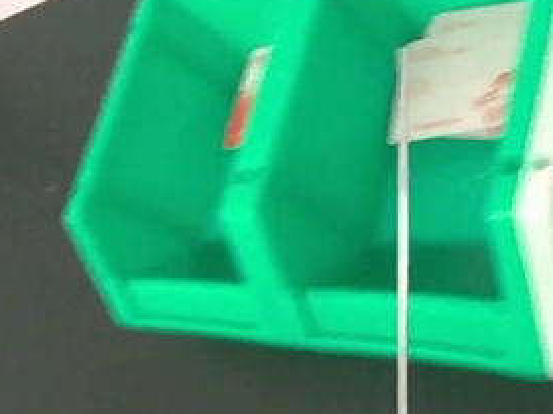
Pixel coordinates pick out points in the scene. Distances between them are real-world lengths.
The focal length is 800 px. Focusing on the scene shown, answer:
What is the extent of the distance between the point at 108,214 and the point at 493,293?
19.7 centimetres

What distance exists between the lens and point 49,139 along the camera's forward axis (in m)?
0.620

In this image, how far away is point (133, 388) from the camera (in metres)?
0.447

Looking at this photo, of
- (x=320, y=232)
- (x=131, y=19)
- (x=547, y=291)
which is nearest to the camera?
(x=547, y=291)

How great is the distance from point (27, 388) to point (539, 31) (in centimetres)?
39.0

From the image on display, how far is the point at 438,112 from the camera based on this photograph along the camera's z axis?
35.9 cm

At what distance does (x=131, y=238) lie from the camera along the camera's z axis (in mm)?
419

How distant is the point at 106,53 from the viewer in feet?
2.017

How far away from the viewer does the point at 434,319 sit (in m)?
0.285

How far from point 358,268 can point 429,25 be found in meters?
0.127

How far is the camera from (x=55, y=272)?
0.543 metres

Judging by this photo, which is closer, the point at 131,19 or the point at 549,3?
the point at 549,3

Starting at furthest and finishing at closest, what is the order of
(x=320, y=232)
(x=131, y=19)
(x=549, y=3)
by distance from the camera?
(x=131, y=19) > (x=320, y=232) > (x=549, y=3)

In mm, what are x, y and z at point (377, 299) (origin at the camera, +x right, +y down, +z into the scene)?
(39, 36, 303)

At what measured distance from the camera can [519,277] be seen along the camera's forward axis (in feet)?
0.809

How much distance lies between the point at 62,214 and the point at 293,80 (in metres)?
0.287

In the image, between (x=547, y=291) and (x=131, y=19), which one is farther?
(x=131, y=19)

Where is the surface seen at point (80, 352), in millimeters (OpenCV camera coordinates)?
(-117, 88, 491)

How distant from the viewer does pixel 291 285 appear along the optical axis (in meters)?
0.326

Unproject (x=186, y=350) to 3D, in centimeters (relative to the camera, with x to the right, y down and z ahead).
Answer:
(-4.8, 7.7, 43.0)

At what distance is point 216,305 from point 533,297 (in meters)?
0.164

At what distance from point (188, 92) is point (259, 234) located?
0.509 feet

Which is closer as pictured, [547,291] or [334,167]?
[547,291]
